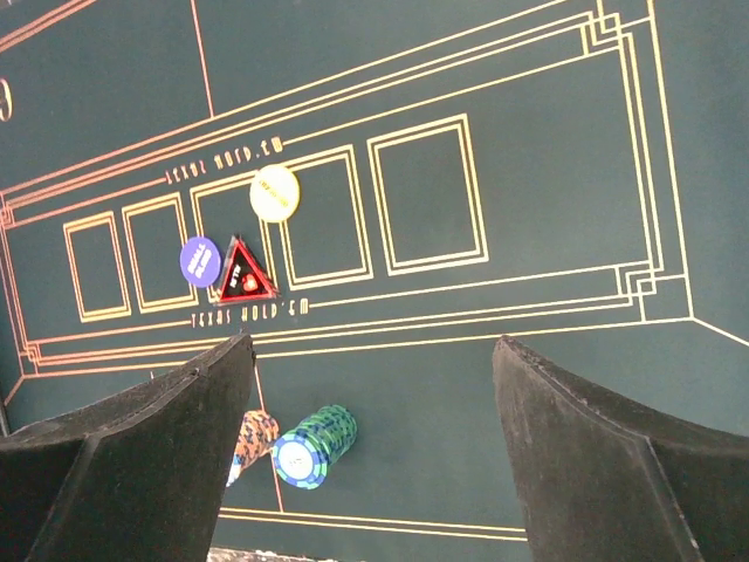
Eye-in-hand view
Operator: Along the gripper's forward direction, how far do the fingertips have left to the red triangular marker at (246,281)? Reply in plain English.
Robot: 18.5cm along the approach axis.
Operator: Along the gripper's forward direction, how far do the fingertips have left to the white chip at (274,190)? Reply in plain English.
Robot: 23.5cm along the approach axis.
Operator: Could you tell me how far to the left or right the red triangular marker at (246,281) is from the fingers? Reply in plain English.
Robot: Maybe 11.3cm to the left.
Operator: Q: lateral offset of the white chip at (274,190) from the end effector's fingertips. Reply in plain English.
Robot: It comes to 8.5cm to the left.
